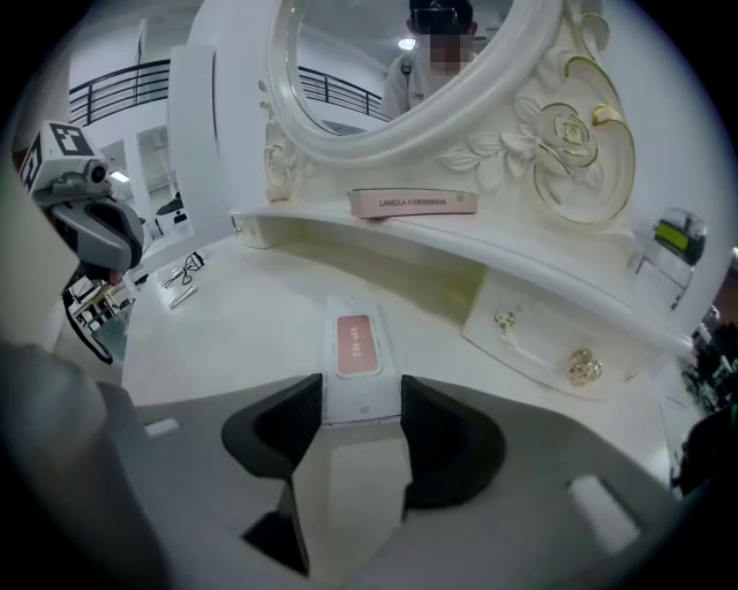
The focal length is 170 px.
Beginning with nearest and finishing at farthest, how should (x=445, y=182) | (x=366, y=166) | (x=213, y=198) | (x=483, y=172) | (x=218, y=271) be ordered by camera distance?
(x=483, y=172) < (x=445, y=182) < (x=366, y=166) < (x=218, y=271) < (x=213, y=198)

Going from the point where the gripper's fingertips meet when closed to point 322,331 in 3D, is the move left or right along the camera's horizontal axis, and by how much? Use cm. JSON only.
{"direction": "left", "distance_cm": 3.2}

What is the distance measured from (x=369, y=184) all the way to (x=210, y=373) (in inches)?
11.65

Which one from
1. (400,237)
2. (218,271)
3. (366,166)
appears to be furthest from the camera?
(218,271)

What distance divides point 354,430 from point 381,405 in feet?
0.077

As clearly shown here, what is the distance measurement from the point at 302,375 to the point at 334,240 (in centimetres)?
27.9

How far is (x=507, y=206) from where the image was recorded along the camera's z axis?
142 mm

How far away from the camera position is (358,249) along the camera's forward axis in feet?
1.009

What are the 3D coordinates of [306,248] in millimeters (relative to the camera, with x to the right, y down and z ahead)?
(-117, -85, 331)

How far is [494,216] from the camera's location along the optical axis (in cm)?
15.4

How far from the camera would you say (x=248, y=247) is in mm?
368

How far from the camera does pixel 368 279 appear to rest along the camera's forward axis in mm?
227

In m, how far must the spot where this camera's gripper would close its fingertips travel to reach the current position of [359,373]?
0.003

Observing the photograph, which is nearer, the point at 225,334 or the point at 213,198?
the point at 225,334

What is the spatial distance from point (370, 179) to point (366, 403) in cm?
27.0

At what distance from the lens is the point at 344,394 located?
0.325ft

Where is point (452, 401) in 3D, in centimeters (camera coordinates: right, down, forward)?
(3.7, 4.6, 6.1)

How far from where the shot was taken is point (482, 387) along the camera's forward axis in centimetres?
10.1

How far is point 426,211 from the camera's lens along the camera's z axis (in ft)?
0.430

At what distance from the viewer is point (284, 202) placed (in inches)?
12.04

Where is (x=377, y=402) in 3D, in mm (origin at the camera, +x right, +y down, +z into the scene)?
(8, 70, 97)

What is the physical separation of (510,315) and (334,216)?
0.558ft

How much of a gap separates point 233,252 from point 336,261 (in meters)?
0.273

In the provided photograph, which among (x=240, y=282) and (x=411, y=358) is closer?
(x=411, y=358)

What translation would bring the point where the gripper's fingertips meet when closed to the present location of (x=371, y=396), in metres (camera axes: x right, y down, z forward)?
(0.011, 0.013, -0.008)

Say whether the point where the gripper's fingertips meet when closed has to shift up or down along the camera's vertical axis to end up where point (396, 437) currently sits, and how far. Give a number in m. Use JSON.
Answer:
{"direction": "down", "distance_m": 0.032}

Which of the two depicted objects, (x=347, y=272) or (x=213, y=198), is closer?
(x=347, y=272)
